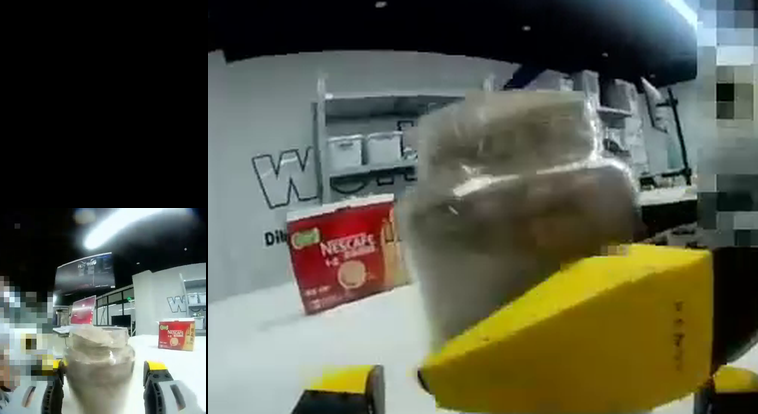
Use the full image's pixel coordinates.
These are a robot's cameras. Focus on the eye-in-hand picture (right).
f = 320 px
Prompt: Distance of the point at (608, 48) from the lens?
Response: It's about 3.457 meters away.

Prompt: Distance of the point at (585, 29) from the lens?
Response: It's about 2.968 meters away.

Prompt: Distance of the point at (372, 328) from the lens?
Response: It's about 0.389 meters away.

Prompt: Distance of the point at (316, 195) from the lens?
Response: It's about 2.399 meters away.

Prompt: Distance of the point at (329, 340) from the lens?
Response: It's about 0.367 meters away.

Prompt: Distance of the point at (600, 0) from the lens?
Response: It's about 2.436 meters away.

